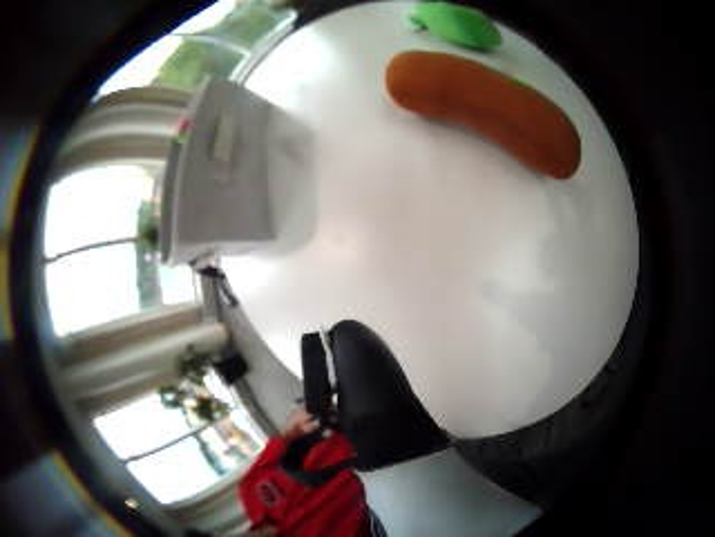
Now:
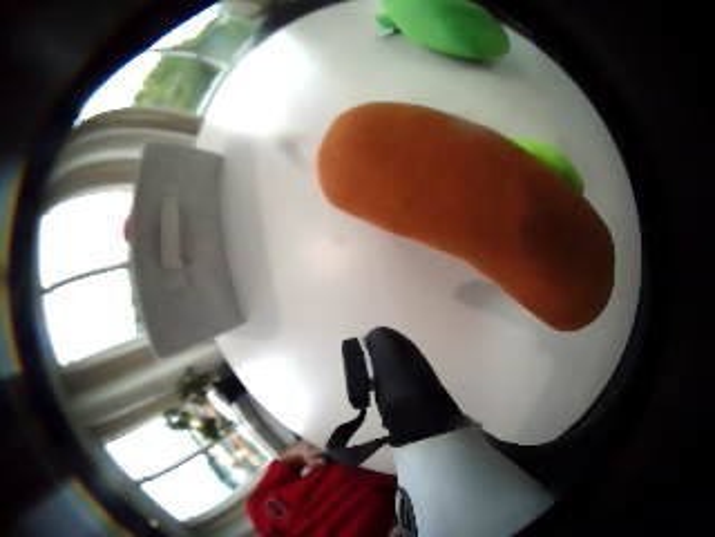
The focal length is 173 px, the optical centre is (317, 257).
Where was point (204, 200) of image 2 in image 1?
[253, 127]
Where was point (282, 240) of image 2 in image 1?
[328, 149]
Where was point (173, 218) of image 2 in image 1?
[228, 128]
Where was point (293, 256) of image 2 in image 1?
[339, 159]
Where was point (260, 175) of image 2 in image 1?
[309, 108]
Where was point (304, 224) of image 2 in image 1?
[351, 133]
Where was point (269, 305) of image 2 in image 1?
[307, 212]
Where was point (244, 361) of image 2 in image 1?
[263, 295]
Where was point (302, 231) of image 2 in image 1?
[348, 138]
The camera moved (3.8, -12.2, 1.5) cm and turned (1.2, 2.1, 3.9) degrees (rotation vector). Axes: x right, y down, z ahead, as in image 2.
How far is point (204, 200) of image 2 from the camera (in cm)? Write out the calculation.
Match in image 1: (253, 127)
Lens distortion: too large to triangulate
Estimated depth: about 22.4 cm
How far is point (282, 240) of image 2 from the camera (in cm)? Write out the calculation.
Match in image 1: (328, 149)
Lens distortion: too large to triangulate
Estimated depth: about 19.8 cm
